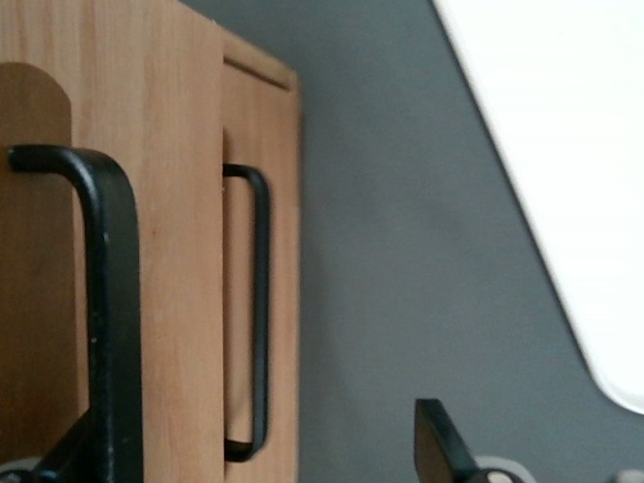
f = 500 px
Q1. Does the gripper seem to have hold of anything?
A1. It doesn't clearly hold anything, though its left finger looks close to a black handle.

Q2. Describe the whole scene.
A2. Light wooden fronts with black bar handles stand on the left, against a plain grey surface. A bright white shape with a rounded corner fills the upper right. Parts of the gripper show along the bottom edge.

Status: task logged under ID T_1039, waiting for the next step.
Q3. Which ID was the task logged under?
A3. T_1039

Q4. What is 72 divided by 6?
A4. 12

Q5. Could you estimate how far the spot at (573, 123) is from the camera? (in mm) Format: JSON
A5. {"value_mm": 324}

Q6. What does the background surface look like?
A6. Plain, dull grey

